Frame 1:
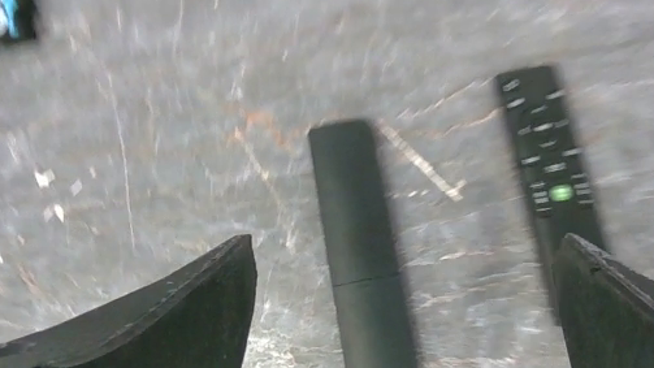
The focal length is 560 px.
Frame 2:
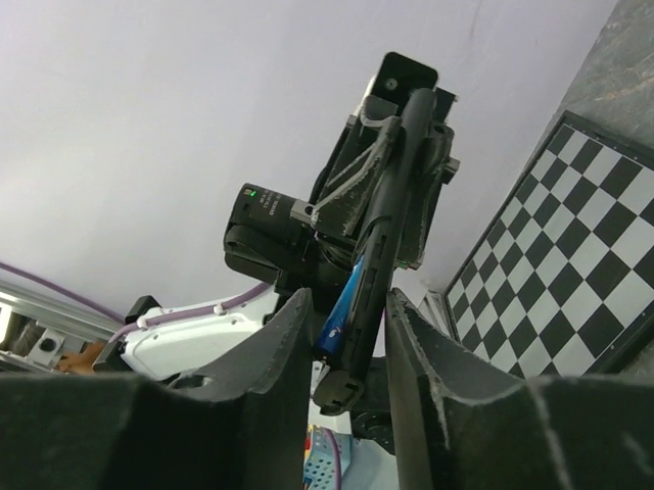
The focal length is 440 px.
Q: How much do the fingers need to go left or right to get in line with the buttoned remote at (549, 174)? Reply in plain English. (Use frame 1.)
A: 0.080 m to the right to line up with the buttoned remote at (549, 174).
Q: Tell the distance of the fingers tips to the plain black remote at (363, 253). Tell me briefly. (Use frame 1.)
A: roughly 0.168 m
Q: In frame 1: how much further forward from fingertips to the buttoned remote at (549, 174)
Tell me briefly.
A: 0.124 m.
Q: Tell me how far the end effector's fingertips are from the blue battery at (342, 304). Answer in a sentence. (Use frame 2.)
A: The gap is 0.007 m.
